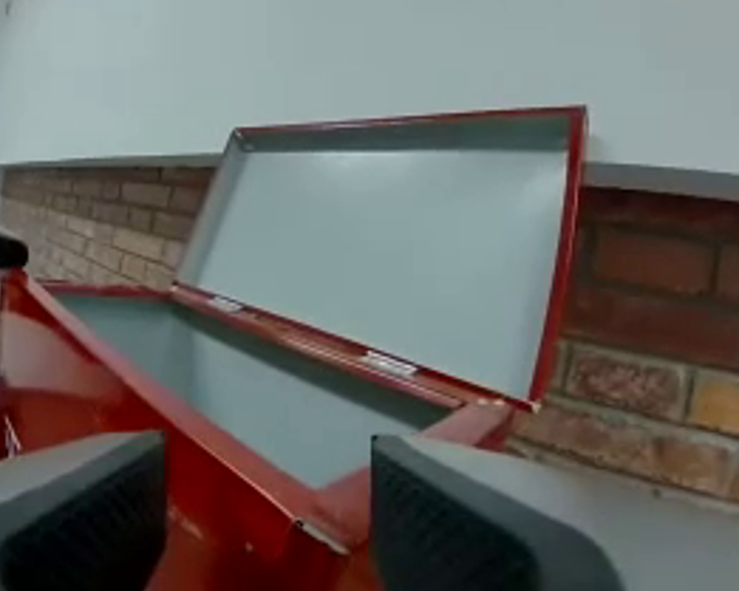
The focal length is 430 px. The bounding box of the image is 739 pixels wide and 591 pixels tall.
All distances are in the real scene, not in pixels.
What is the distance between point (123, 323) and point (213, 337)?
0.09m

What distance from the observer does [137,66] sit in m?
0.64

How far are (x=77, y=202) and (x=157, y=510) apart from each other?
127.5 cm

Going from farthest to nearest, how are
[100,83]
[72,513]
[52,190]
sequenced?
[52,190]
[100,83]
[72,513]

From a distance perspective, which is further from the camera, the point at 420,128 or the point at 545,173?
the point at 420,128

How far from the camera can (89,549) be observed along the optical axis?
7.3 centimetres

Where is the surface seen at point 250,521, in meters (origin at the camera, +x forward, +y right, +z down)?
(0.122, -0.033, 0.069)

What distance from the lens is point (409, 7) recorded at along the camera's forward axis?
1.202 feet

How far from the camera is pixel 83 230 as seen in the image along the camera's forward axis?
1016mm

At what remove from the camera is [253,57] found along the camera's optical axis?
0.48 meters

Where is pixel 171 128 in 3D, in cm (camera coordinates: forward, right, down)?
(56.8, -29.6, -25.0)

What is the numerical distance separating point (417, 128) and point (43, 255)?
1.41 m

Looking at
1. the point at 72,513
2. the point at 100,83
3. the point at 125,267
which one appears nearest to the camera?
the point at 72,513

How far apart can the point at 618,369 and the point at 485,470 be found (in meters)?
0.39

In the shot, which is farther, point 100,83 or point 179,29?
point 100,83

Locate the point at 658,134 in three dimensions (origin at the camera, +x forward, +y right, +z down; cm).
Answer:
(27.2, 20.7, -10.3)

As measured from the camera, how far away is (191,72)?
1.792 ft

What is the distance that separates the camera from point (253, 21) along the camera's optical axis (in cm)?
47.9

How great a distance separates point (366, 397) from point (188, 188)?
639 mm

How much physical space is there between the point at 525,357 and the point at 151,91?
2.233ft

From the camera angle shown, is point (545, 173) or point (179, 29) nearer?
point (545, 173)

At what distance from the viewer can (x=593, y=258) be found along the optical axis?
0.42 meters

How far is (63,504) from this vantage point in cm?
6.4
